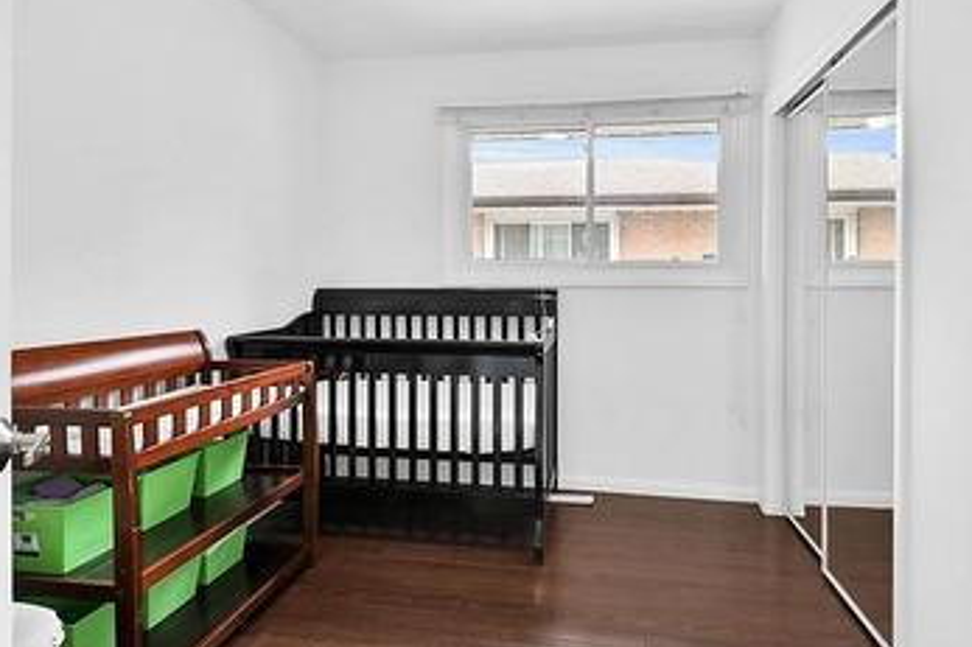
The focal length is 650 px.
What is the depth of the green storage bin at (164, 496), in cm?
195.1
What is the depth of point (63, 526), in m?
1.550
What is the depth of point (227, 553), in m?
2.206
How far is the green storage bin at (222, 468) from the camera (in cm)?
221.5
